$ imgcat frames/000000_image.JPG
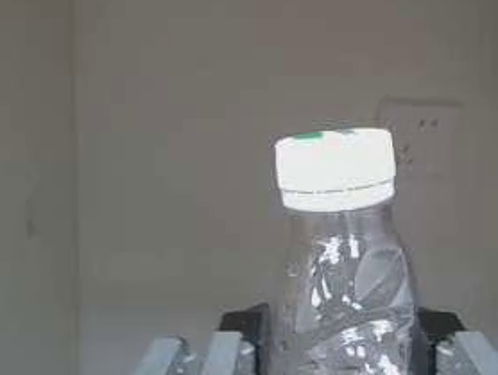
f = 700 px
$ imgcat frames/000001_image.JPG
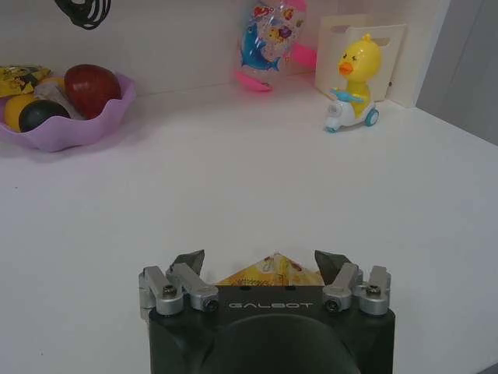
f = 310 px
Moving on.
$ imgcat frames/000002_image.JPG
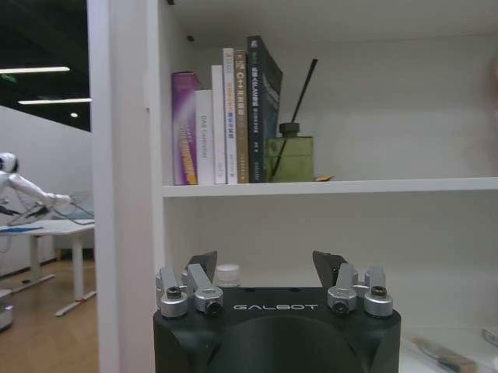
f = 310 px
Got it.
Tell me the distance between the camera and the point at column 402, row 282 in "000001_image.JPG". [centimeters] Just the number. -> 23.9
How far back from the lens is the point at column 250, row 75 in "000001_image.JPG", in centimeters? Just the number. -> 54.4
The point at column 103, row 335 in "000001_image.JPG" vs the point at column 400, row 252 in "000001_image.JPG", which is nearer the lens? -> point at column 103, row 335 in "000001_image.JPG"
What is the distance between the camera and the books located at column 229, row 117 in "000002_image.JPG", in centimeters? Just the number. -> 53.3
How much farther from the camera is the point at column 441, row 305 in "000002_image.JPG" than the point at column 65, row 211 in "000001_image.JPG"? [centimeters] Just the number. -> 38.1
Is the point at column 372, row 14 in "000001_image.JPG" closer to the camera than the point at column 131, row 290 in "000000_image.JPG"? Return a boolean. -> true
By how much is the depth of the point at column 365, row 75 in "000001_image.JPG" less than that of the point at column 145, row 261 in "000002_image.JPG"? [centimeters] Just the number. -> 34.7
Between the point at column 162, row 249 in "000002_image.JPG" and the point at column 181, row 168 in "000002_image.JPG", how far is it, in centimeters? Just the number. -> 14.8
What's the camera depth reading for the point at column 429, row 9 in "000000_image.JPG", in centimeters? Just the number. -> 66.1
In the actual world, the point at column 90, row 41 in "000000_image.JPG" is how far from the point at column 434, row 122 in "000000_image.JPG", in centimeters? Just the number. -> 34.1
